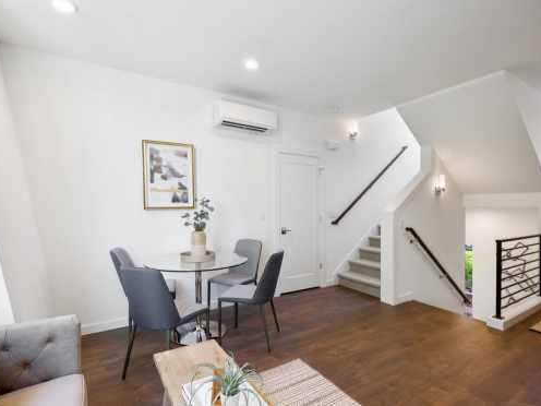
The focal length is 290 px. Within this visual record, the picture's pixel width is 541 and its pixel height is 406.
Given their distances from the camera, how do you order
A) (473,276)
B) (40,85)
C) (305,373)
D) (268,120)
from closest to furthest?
(305,373)
(40,85)
(268,120)
(473,276)

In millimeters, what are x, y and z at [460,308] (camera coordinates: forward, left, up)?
(4795, -3228, -1782)

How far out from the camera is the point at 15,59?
2634 mm

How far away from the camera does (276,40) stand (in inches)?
97.8

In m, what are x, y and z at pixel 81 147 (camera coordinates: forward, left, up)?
(2.89, 1.86, 0.54)

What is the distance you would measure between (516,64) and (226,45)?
9.30 feet

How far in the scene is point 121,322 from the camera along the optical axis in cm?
310

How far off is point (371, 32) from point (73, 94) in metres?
2.80

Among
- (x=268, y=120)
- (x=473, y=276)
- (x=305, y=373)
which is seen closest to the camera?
(x=305, y=373)

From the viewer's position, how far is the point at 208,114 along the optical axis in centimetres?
355

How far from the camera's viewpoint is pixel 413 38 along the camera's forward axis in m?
2.38

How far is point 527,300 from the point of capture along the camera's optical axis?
3.60 meters

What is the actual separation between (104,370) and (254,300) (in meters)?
1.28

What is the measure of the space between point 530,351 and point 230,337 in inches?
107

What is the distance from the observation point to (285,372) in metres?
2.24

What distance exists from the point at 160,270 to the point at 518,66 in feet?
12.8

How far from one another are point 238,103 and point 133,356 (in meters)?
2.95

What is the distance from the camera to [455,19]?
2124 millimetres

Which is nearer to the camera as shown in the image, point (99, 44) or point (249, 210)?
point (99, 44)

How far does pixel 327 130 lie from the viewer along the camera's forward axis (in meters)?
4.57

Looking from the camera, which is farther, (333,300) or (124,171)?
(333,300)

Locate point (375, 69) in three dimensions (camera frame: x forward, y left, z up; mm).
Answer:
(2938, -1086, 1375)

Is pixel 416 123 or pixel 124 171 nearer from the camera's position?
pixel 124 171
